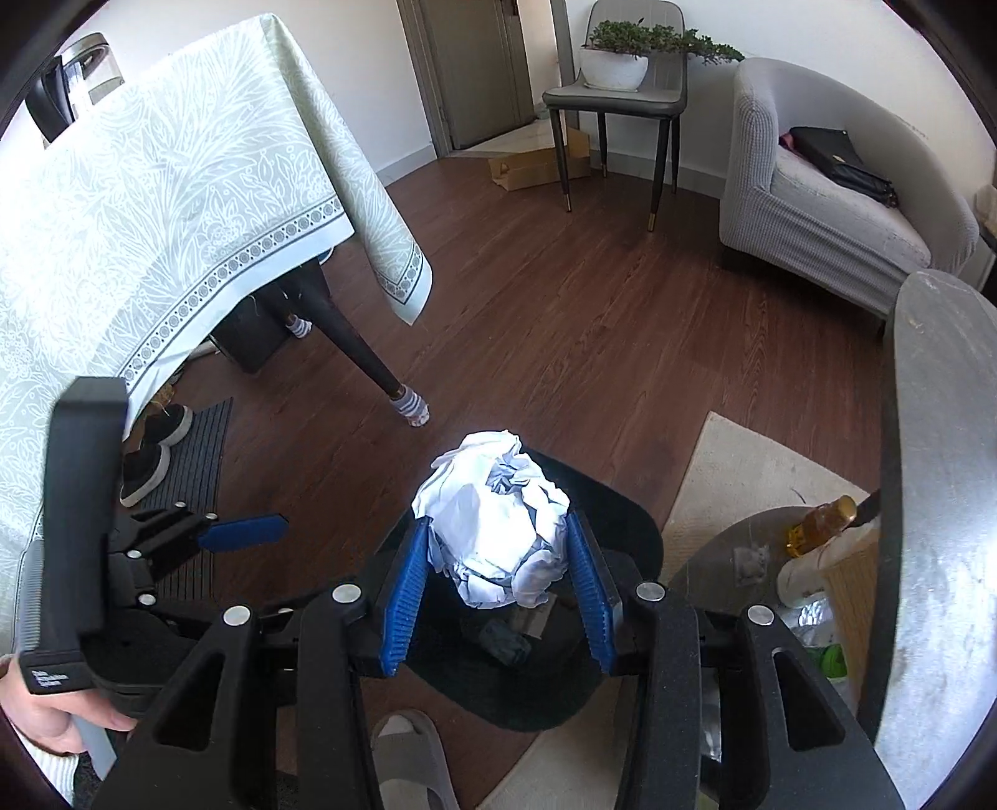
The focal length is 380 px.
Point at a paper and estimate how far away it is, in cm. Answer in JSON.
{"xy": [496, 538], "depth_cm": 10.3}
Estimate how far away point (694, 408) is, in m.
0.67
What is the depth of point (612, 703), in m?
0.41
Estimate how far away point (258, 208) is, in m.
0.27
